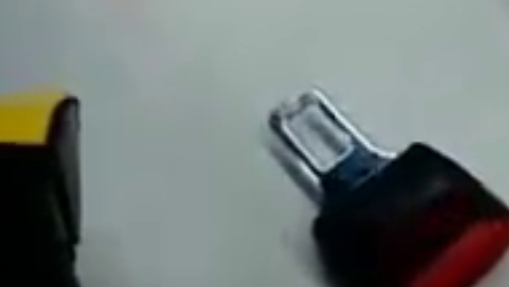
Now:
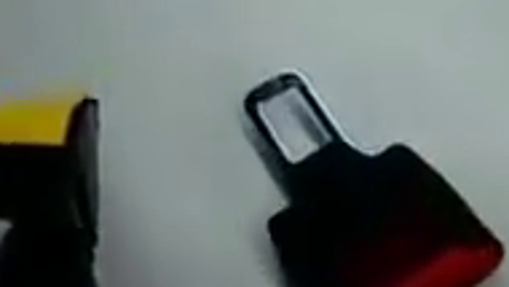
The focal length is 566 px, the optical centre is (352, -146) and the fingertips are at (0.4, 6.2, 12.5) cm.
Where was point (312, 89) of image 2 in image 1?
[329, 104]
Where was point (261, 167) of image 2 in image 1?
[290, 180]
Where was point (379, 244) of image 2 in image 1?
[415, 231]
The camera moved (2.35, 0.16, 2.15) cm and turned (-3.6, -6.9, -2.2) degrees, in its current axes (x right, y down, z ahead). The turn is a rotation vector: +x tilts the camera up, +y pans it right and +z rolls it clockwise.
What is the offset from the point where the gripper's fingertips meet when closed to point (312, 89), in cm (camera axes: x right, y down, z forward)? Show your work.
Same point in image 1: (329, 104)
Lens distortion: large, but it has little effect on this depth
With the camera's turn undone = (329, 104) rotated by (3.6, 6.9, 2.2) degrees = (388, 63)
Parallax in x = 388 - 312 = 76 px
Pixels from centre = 388 - 352 = 36 px
Depth = (focal length × move right - pixels from centre × move ahead) / parallax = (566 × 2.35 - 36 × 2.15) / 76 = (1330.1 - 77.4) / 76 = 1252.7 / 76 = 16.5 cm
Right of the camera ≈ -1.3 cm
Down from the camera ≈ 7.3 cm
Offset = (right, down, depth) - fingertips = (-1.3, 7.3, 16.5) - (0.4, 6.2, 12.5) = (-1.7, 1.1, 4.0) cm
Would closing now pinch that exact spot? no
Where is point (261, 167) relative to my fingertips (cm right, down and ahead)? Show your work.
Same point in image 1: (290, 180)
Lens distortion: large, but it has little effect on this depth
With the camera's turn undone = (290, 180) rotated by (3.6, 6.9, 2.2) degrees = (348, 131)
Parallax in x = 348 - 261 = 87 px
Pixels from centre = 348 - 352 = -4 px
Depth = (focal length × move right - pixels from centre × move ahead) / parallax = (566 × 2.35 - (-4) × 2.15) / 87 = (1330.1 - (-8.6)) / 87 = 1338.7 / 87 = 15.4 cm
Right of the camera ≈ -2.8 cm
Down from the camera ≈ 9.7 cm
Offset = (right, down, depth) - fingertips = (-2.8, 9.7, 15.4) - (0.4, 6.2, 12.5) = (-3.2, 3.5, 2.9) cm
Would closing now pinch that exact spot? no
